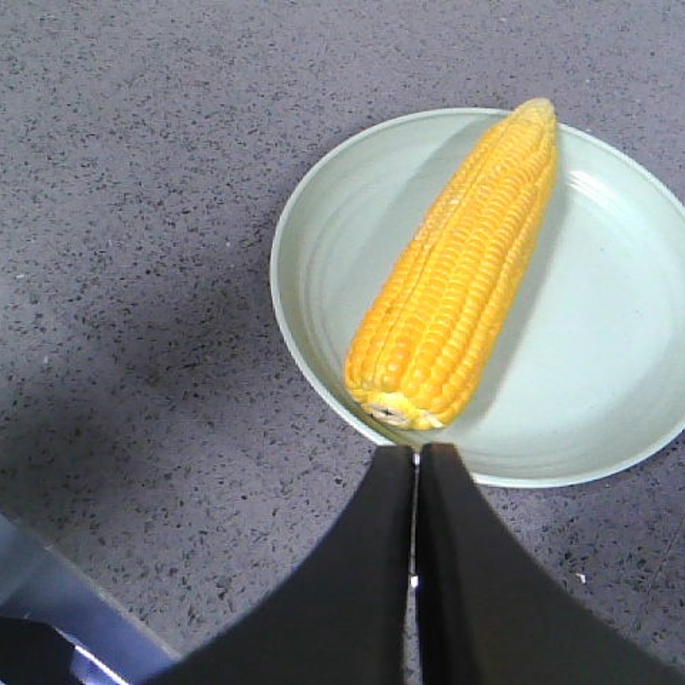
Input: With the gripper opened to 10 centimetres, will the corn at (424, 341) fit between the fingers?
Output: yes
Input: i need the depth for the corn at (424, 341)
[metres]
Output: 0.260 metres
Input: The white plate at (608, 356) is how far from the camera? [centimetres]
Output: 31.0 centimetres
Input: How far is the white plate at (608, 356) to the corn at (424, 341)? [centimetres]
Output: 9.5 centimetres
